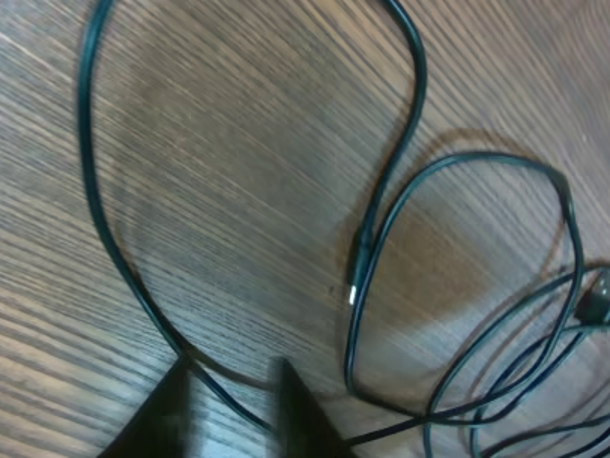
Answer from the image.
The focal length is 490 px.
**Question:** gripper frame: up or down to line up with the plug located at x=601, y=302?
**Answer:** In the tool frame, pointing straight at the plug located at x=601, y=302 requires the gripper to move down.

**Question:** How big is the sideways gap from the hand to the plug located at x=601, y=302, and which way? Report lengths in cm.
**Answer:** I need to move sideways to line up with the plug located at x=601, y=302, and the move is 18.6 cm right.

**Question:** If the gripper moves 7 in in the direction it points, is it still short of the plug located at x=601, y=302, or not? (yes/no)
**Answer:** no

